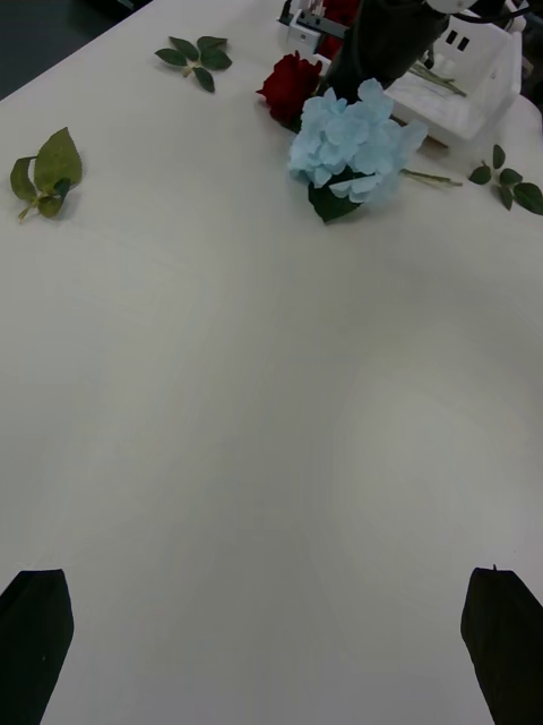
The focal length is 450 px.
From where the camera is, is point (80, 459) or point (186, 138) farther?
point (186, 138)

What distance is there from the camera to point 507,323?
56.7cm

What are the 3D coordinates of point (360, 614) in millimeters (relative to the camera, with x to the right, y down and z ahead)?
(70, 194, 340)

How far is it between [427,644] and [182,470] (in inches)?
9.24

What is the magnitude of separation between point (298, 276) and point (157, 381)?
0.20 m

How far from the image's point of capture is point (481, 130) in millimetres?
690

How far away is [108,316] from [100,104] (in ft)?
1.00

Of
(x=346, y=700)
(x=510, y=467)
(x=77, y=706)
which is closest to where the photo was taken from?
(x=77, y=706)

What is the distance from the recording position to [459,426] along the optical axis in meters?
0.46

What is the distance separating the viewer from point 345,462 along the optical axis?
15.68 inches

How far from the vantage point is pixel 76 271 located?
408mm

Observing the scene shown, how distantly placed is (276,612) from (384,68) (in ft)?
1.86

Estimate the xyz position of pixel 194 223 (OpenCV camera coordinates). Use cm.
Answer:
(-8.2, -15.1, 48.1)

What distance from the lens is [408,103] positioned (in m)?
0.76

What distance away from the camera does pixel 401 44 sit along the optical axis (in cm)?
47.7

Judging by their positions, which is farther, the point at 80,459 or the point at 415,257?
the point at 415,257

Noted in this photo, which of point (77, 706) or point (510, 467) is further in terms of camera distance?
point (510, 467)

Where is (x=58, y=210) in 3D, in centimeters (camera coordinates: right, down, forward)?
(-20.4, -14.8, 42.6)

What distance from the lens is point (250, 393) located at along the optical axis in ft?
1.32

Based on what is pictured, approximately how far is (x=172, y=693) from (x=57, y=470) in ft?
0.55

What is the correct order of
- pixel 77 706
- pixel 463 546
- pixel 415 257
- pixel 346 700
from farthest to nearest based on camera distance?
pixel 415 257 > pixel 463 546 > pixel 346 700 > pixel 77 706

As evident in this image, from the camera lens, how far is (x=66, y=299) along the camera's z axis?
39.1 cm

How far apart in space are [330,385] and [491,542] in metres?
0.20
